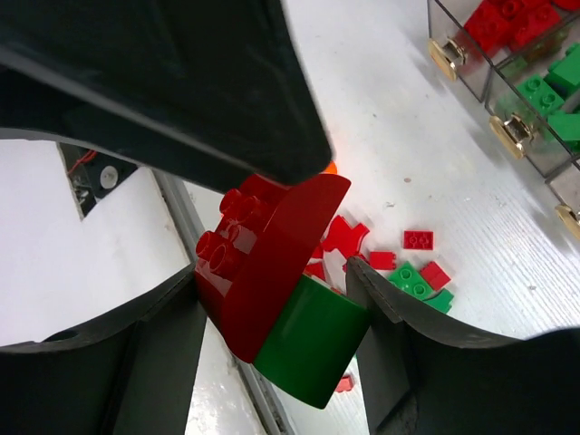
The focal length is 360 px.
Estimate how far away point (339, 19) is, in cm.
36.4
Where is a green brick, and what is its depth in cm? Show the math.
Pixel: (535, 90)
Edge pixels: (526, 80), (554, 110)
Size in the image = √((554 - 526)² + (110 - 80)²) = 41 px
Actual size ≈ 3.0 cm
Distance from the camera = focal length × actual size / size in the image = 360 × 3.0 / 41 = 26.3 cm
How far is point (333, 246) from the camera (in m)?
0.329
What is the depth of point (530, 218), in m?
0.281
